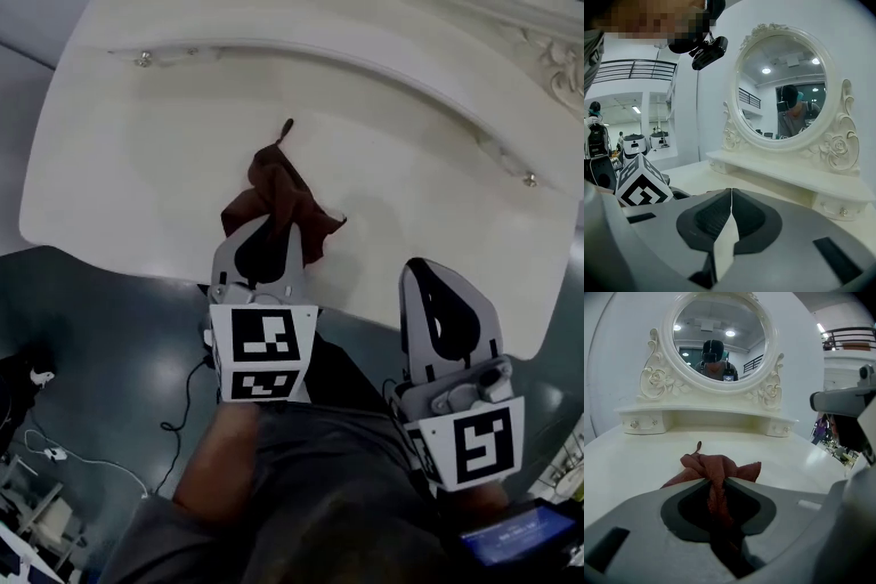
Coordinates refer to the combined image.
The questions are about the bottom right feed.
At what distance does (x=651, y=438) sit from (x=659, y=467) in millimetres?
129

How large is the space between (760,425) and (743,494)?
0.347 meters

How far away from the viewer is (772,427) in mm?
343

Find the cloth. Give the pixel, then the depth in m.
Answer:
[716, 472], 0.108 m

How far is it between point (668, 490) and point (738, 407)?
0.385 meters

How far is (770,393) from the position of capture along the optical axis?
1.259 ft

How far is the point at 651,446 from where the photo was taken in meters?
0.165

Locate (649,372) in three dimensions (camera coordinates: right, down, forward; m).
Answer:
(-0.295, -0.256, 0.192)

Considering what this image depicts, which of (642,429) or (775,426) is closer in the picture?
(642,429)

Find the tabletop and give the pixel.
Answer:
(608, 469)

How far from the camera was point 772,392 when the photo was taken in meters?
0.382

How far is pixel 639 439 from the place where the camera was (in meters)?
0.169

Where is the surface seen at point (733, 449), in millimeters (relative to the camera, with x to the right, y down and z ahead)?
(10, 30, 236)

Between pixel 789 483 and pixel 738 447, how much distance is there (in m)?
0.152

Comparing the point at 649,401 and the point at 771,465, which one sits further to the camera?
the point at 649,401

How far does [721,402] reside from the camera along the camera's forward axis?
350 mm

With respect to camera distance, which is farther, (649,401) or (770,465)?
(649,401)

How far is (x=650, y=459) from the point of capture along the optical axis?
0.440 feet

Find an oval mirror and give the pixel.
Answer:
(720, 335)

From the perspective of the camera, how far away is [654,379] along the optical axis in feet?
0.657
